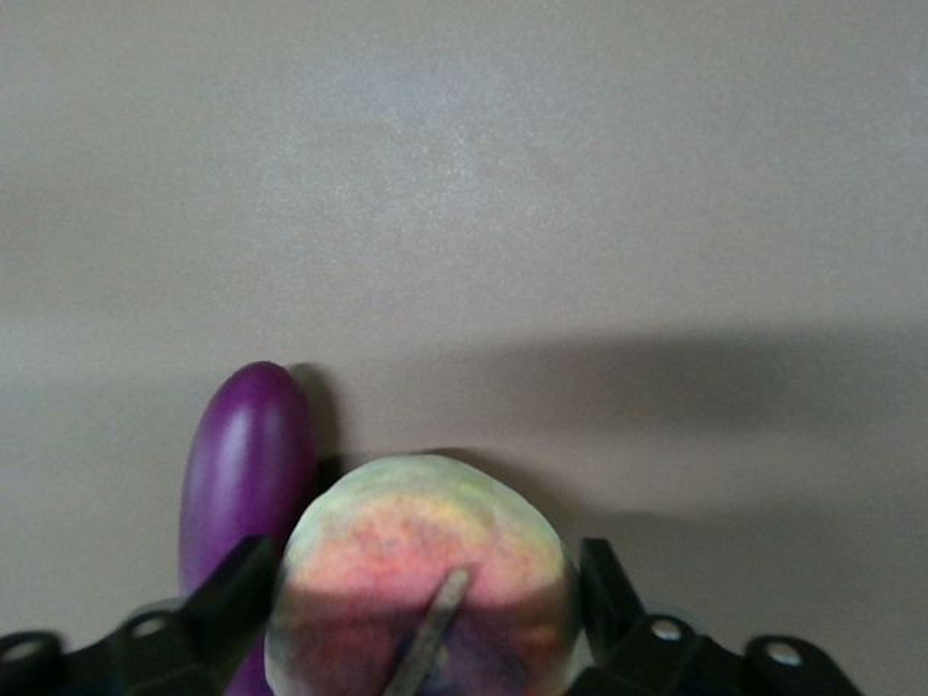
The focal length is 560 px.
What is the current distance between the fingertips and the peach at x=424, y=579? Spell it out. four centimetres
